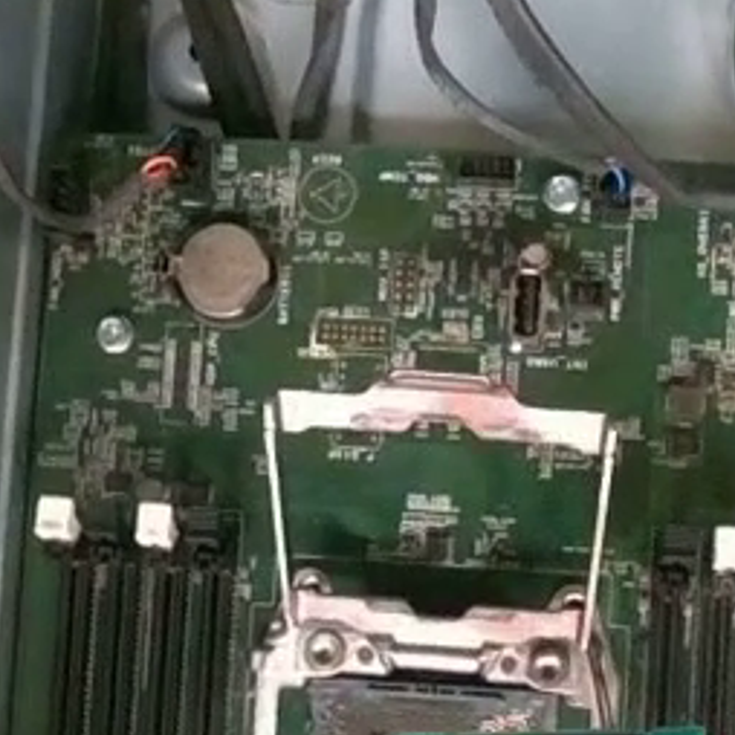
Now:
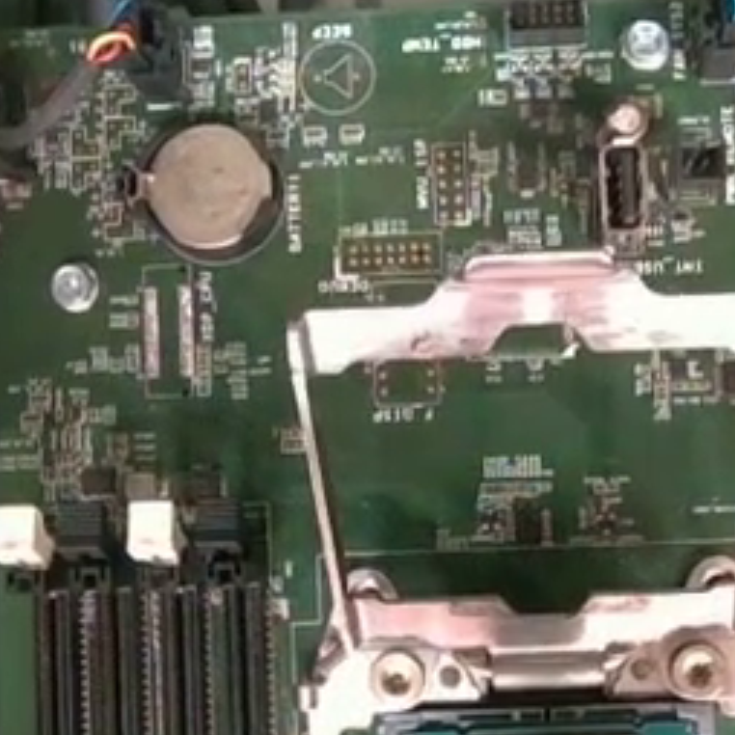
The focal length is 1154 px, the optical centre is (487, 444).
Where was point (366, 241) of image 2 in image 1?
[336, 321]
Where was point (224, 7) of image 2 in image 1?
[248, 128]
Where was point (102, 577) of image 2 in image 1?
[114, 555]
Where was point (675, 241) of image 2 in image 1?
[569, 344]
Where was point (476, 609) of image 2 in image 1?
[386, 607]
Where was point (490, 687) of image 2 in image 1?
[393, 665]
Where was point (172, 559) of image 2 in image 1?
[167, 547]
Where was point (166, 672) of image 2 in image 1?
[154, 631]
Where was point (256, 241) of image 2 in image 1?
[253, 313]
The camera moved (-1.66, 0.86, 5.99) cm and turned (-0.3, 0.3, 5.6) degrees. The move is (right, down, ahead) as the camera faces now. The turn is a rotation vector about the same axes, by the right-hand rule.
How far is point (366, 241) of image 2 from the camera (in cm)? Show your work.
Same point in image 1: (336, 321)
Lens distortion: small
Without the rotation = (336, 321) rotated by (0.3, -0.3, -5.6) degrees = (318, 330)
Shift in y = 330 - 241 = 89 px
Pixels from centre = 330 - 444 = -114 px
Depth = (focal length × move down - pixels from centre × move ahead) / shift = (1154 × 0.86 - (-114) × 5.99) / 89 = (992.44 - (-682.86)) / 89 = 1675.3 / 89 = 18.8 cm
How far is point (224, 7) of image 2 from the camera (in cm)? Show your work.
Same point in image 1: (248, 128)
Lens distortion: small
Without the rotation = (248, 128) rotated by (0.3, -0.3, -5.6) degrees = (211, 146)
Shift in y = 146 - 7 = 139 px
Pixels from centre = 146 - 444 = -298 px
Depth = (focal length × move down - pixels from centre × move ahead) / shift = (1154 × 0.86 - (-298) × 5.99) / 139 = (992.44 - (-1785.02)) / 139 = 2777.46 / 139 = 20.0 cm
